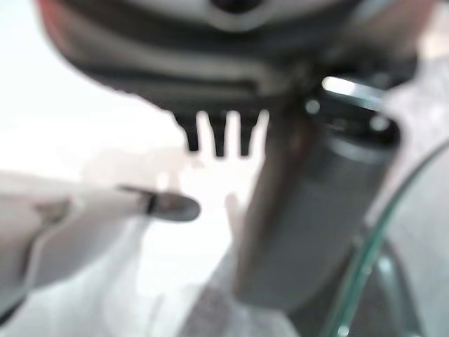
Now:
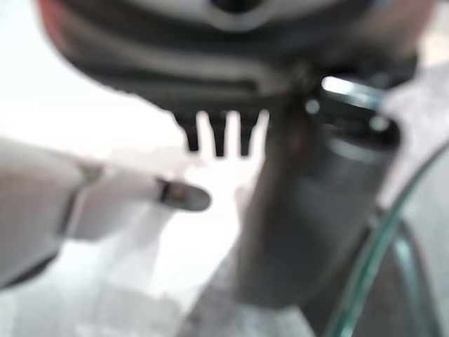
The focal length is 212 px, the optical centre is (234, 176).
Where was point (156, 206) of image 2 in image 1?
[144, 218]
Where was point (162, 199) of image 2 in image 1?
[149, 212]
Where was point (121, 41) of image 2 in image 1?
on the gripper
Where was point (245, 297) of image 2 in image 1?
on the gripper
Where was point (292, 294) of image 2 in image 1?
on the gripper
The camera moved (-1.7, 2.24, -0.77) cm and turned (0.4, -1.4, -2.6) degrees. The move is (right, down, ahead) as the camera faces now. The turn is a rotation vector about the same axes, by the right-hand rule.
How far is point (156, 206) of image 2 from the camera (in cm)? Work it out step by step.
Match in image 1: (144, 218)
Lens distortion: small
Corrected for the turn = (144, 218) rotated by (-0.4, 1.4, 2.6) degrees = (148, 215)
Shift in y = 215 - 206 = 9 px, too small to triangulate
Depth ~ 50.3 cm
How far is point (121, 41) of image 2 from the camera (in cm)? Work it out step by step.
Match in image 1: it moves with the camera, so can't triangulate
Depth ~ 4.3 cm
